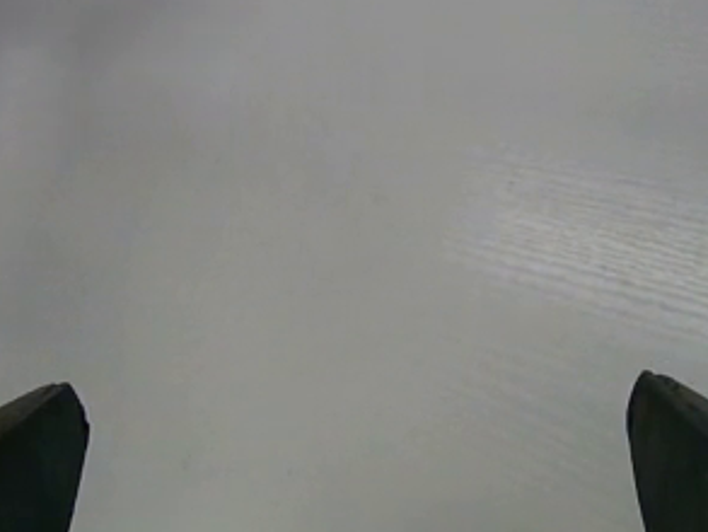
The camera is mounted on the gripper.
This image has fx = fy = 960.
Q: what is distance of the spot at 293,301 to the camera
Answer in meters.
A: Its depth is about 0.446 m.
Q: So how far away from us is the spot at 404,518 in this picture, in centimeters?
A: It's roughly 38.7 cm from the lens.
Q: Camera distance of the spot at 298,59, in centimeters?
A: Estimated at 47.1 cm.
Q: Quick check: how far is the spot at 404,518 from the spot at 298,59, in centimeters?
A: Estimated: 22.6 cm.
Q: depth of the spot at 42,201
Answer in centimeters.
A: It's roughly 59.2 cm from the lens.
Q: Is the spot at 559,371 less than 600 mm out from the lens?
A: yes
